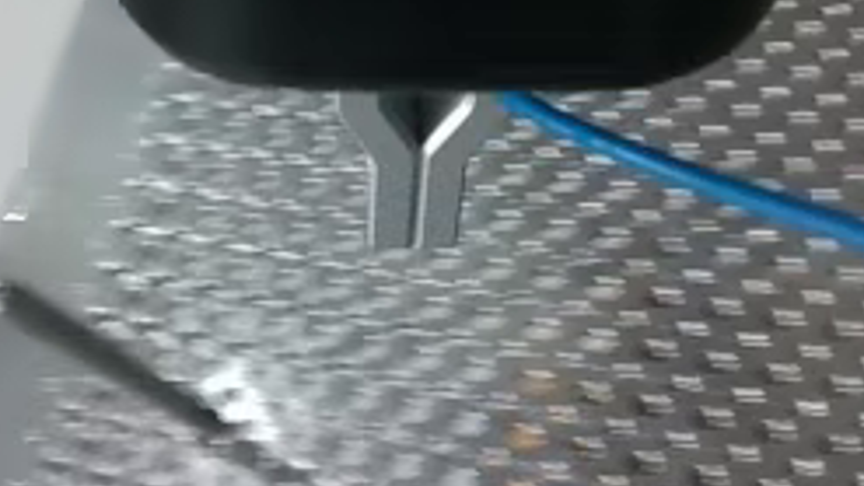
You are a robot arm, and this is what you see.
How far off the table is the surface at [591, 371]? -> 0.0 inches
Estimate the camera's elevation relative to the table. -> 15.2 inches
